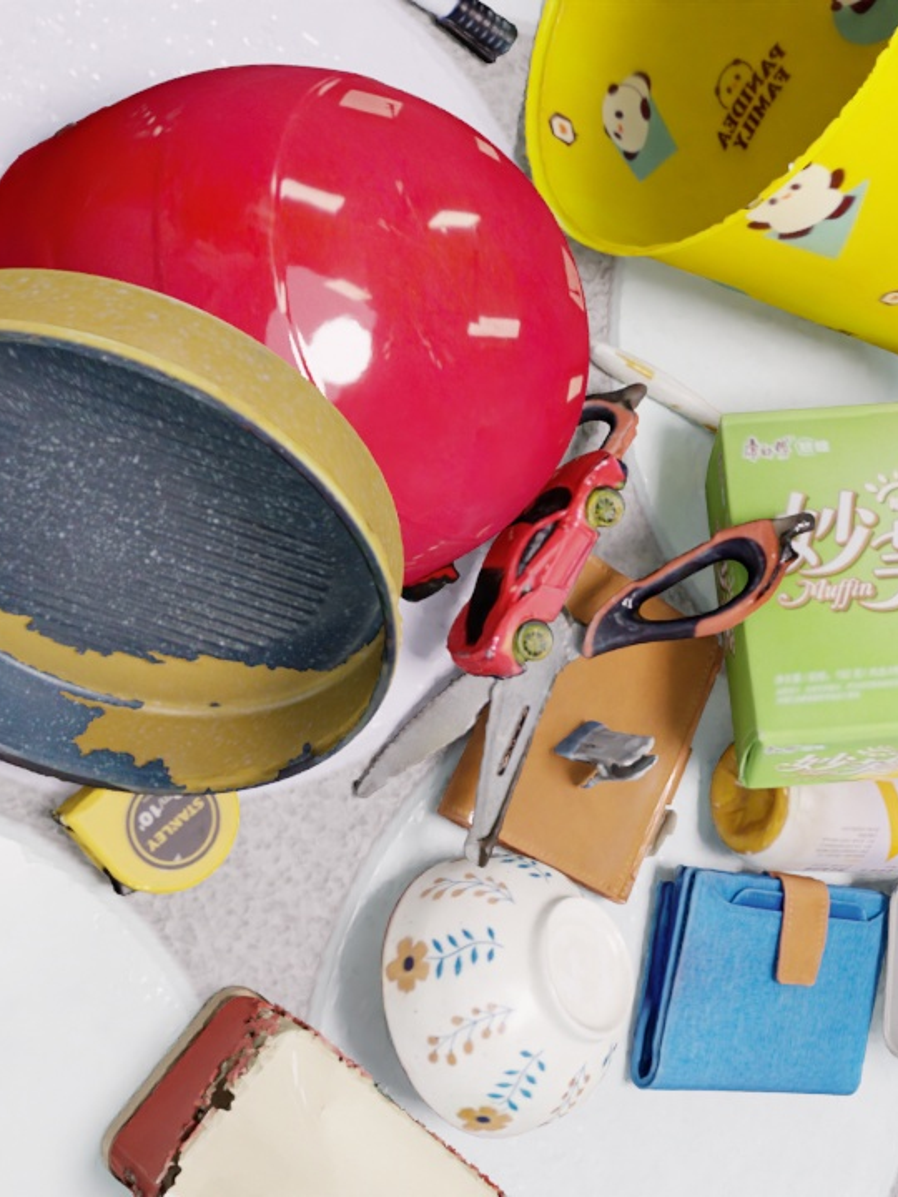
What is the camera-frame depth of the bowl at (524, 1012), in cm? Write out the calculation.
Edges: (506, 852), (506, 1136)
Actual size across the line of sight: about 11.4 cm
Size in the image = 1136 - 852 = 284 px
Focal length: about 1530 px
Distance from the camera = focal length * actual size / size in the image = 1530 * 11.4 / 284 = 61.4 cm
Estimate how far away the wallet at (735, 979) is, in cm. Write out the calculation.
Edges: (642, 980), (877, 980)
Actual size across the line of sight: about 11.1 cm
Size in the image = 877 - 642 = 235 px
Distance from the camera = focal length * actual size / size in the image = 1530 * 11.1 / 235 = 72.3 cm
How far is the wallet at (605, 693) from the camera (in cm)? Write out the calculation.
Edges: (630, 580), (499, 842)
Actual size across the line of sight: about 12.9 cm
Size in the image = sqrt((630 - 499)^2 + (842 - 580)^2) = 293 px
Distance from the camera = focal length * actual size / size in the image = 1530 * 12.9 / 293 = 67.4 cm
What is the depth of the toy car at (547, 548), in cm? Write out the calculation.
Edges: (602, 448), (476, 676)
Actual size across the line of sight: about 10.4 cm
Size in the image = sqrt((602 - 476)^2 + (676 - 448)^2) = 260 px
Distance from the camera = focal length * actual size / size in the image = 1530 * 10.4 / 260 = 61.2 cm
